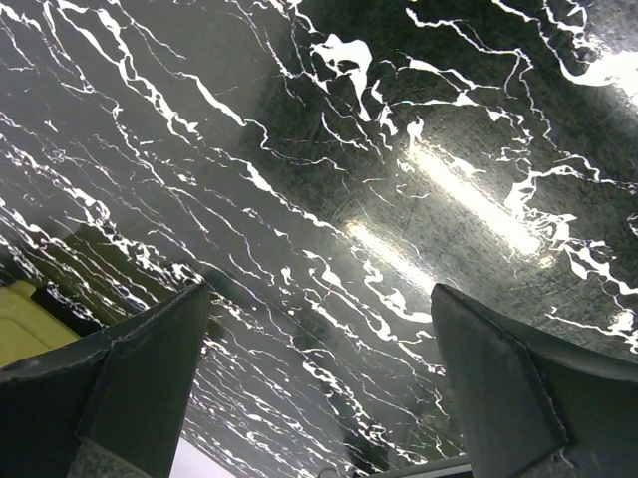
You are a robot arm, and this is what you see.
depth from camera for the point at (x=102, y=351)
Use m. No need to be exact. ~0.09 meters
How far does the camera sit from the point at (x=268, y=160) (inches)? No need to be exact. ~12 inches
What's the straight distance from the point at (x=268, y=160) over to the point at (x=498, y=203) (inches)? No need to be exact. ~7 inches
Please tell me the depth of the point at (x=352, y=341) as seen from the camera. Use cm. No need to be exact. ~40 centimeters
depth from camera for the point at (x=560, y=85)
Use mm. ~204 millimeters
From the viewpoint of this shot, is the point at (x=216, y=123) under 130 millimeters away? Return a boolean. false
